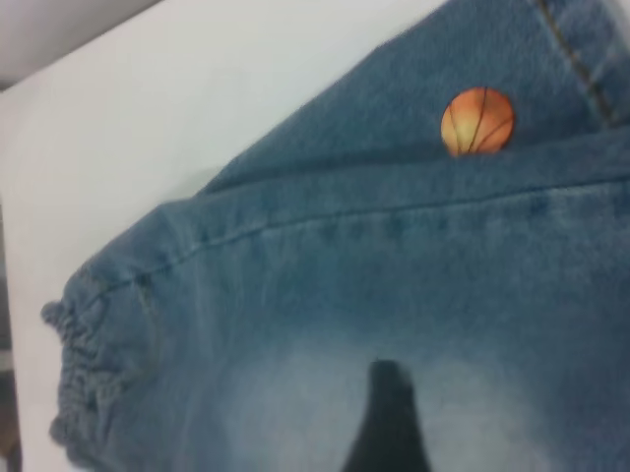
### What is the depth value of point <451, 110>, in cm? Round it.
20 cm or so.

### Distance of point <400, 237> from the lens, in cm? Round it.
That's 22 cm.

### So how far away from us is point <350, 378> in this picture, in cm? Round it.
It's 24 cm away.

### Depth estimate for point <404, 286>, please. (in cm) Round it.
I'd say 22 cm.

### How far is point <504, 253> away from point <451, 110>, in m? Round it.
Looks like 0.05 m.

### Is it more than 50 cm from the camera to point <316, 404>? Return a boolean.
False

